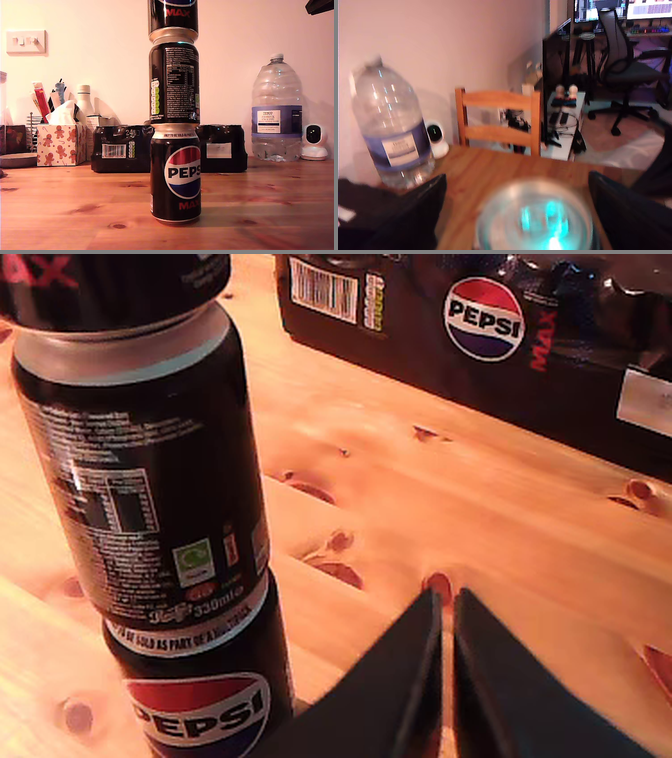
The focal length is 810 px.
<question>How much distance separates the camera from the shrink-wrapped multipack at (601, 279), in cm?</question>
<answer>45.3 cm</answer>
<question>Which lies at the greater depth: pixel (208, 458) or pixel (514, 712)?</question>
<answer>Pixel (208, 458)</answer>
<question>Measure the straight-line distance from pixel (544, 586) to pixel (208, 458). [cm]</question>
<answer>25.3 cm</answer>
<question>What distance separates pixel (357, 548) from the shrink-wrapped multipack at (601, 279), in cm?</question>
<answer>21.3 cm</answer>
